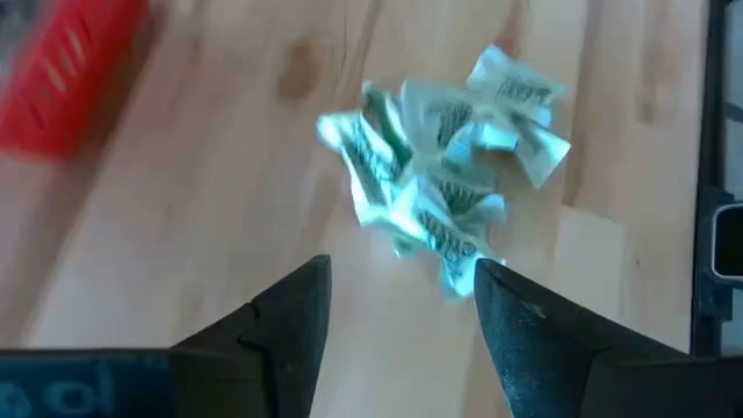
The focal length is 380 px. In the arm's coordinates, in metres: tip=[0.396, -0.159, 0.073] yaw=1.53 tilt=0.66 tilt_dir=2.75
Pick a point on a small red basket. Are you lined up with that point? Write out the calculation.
Small red basket: pixel (78, 42)
Spot straight below the gripper: (359, 292)
Offset right in the picture ≈ -0.117 m
Offset up in the picture ≈ 0.091 m
Picture right, in the arm's axes = (cos(yaw), sin(yaw)) = (cos(1.53), sin(1.53)) = (0.041, 0.999)
Picture up, in the arm's axes = (-sin(yaw), cos(yaw)) = (-0.999, 0.041)
Move = offset right × picture right + offset up × picture up = -0.117 × (0.041, 0.999) + 0.091 × (-0.999, 0.041) = (-0.096, -0.113) m
Target = tip + move = (0.396, -0.159) + (-0.096, -0.113) = (0.300, -0.272) m
Distance to move = √((-0.096)² + (-0.113)²) = 0.148 m
Lined up (within 0.02 m)? 0.148 ≥ 0.02, so no
